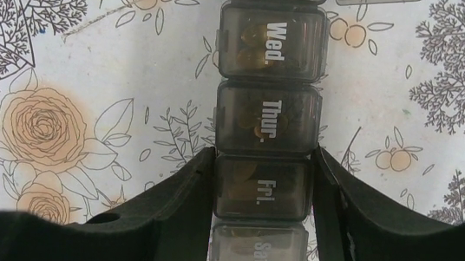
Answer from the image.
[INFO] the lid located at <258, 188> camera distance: 13.4cm
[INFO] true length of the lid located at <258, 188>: 3.7cm
